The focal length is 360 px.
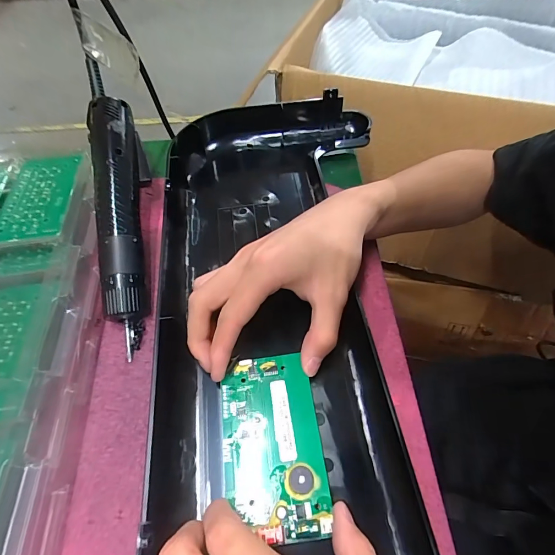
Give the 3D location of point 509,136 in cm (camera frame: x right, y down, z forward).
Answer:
(26.2, -16.0, 40.9)

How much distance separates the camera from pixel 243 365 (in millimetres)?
251

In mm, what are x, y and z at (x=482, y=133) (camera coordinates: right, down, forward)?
(233, -164, 412)

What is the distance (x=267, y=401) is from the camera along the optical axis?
0.24 metres

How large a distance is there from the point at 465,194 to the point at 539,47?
1.525ft

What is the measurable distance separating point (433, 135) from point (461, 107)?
0.125 ft

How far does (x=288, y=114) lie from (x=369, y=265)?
0.20m

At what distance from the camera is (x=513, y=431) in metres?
0.37

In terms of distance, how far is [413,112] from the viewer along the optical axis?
41.9 cm

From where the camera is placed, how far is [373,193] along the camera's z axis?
0.28 meters

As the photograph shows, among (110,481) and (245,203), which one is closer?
(110,481)

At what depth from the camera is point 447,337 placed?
2.204ft

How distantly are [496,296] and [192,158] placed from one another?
50.0cm

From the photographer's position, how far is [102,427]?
24.4cm

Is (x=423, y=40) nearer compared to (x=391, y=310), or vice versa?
(x=391, y=310)

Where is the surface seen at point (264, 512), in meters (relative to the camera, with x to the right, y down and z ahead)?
(-0.008, 0.131, 0.201)

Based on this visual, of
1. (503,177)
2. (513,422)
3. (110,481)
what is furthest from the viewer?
(513,422)

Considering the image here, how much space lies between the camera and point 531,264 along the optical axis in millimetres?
499

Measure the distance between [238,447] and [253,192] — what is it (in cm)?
24.3

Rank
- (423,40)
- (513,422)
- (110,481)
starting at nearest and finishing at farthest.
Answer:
(110,481), (513,422), (423,40)

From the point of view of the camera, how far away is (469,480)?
0.37 m

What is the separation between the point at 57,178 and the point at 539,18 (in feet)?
2.64
